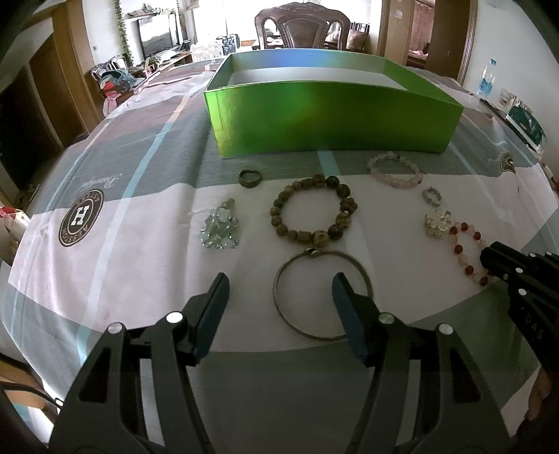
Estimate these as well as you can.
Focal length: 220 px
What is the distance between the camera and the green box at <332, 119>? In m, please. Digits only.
0.174
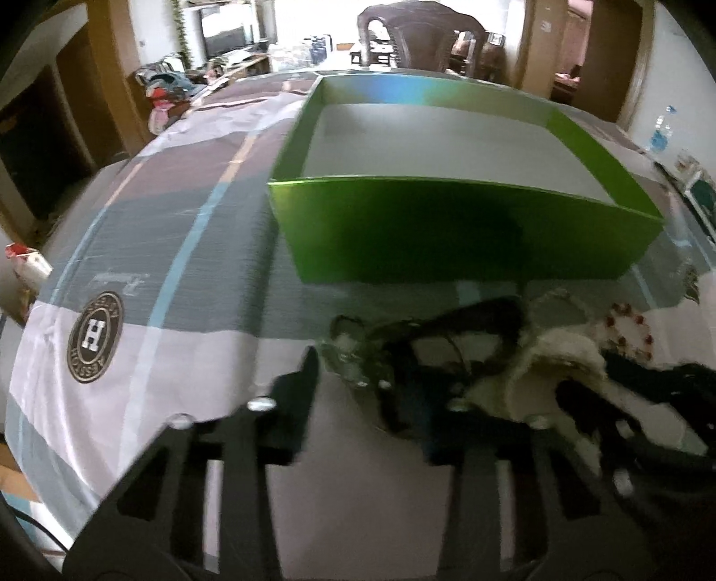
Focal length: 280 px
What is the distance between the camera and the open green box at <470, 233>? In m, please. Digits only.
0.127
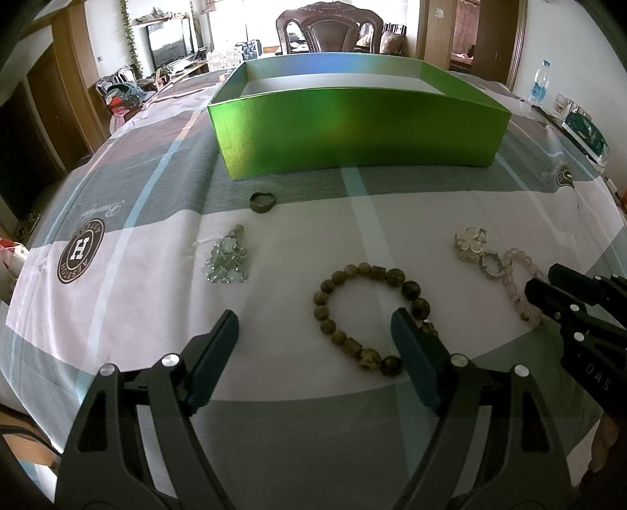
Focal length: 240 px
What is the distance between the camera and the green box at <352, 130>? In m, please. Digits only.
0.169
